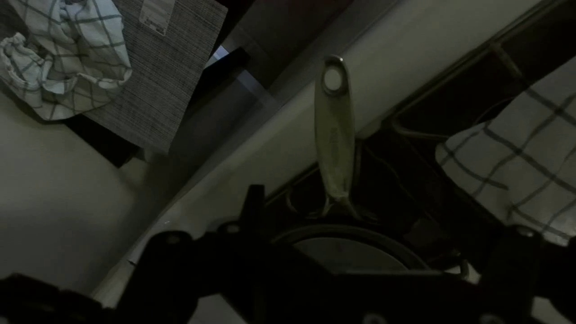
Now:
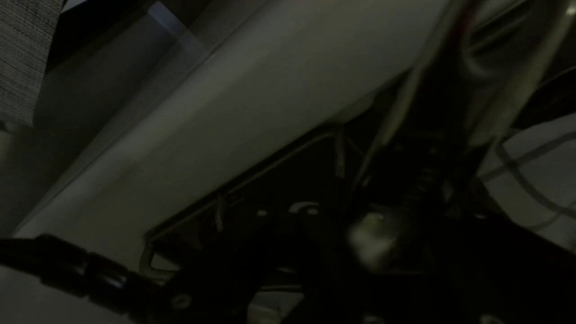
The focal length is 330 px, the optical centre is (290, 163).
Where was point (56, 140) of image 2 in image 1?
[172, 169]
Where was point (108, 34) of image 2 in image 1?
[210, 96]
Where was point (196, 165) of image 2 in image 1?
[276, 164]
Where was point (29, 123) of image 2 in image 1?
[166, 152]
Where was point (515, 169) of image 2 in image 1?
[453, 156]
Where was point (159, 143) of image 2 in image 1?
[257, 149]
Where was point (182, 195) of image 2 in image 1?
[266, 186]
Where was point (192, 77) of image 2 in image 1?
[278, 112]
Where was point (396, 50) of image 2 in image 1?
[387, 95]
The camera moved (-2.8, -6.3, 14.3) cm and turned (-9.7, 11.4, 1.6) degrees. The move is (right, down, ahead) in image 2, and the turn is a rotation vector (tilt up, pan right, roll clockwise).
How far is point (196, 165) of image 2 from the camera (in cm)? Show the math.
In image 1: (276, 164)
Lens distortion: small
Corrected for the turn = (276, 164) rotated by (9.7, -11.4, -1.6) degrees = (207, 108)
Shift in y = 108 - 165 = -57 px
Pixels from centre = 108 - 163 = -55 px
Depth = (focal length × move down - pixels from centre × move ahead) / shift = (330 × (-6.3) - (-55) × 14.3) / (-57) = (-2079 - (-786.5)) / (-57) = -1292.5 / (-57) = 22.7 cm
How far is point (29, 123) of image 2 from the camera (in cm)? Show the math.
In image 1: (166, 152)
Lens distortion: small
Corrected for the turn = (166, 152) rotated by (9.7, -11.4, -1.6) degrees = (79, 96)
Shift in x = 79 - 29 = 50 px
Pixels from centre = 79 - 290 = -211 px
Depth = (focal length × move right - pixels from centre × move ahead) / shift = (330 × (-2.8) - (-211) × 14.3) / 50 = (-924 - (-3017.3)) / 50 = 2093.3 / 50 = 41.9 cm
